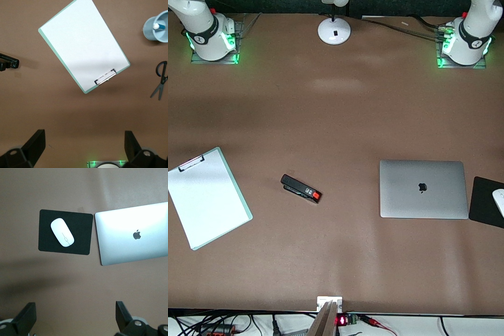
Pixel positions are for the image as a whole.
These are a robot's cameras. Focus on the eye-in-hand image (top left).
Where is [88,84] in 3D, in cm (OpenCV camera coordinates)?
(2.0, 0.1, 55.8)

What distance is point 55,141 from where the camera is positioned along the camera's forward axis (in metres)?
0.662

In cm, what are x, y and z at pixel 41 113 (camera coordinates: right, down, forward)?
(-19.2, 13.5, 62.6)

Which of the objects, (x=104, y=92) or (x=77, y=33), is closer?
(x=77, y=33)

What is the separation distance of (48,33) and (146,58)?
0.384 metres

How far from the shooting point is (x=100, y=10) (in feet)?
1.565

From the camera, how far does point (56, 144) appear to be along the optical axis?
0.667m

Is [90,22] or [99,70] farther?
[99,70]

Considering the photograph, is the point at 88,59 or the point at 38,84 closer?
the point at 88,59

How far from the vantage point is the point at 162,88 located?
0.532 metres

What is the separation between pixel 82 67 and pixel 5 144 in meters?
0.552

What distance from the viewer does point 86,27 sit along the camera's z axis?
49.7cm

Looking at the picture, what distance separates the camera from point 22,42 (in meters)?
0.540

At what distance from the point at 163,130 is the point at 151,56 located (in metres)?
0.349

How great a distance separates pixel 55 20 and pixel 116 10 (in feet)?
0.733

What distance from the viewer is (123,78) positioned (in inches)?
21.21

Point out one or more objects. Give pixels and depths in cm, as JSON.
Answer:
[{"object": "blue marker", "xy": [158, 26], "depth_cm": 36.5}]

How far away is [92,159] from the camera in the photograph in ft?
2.207
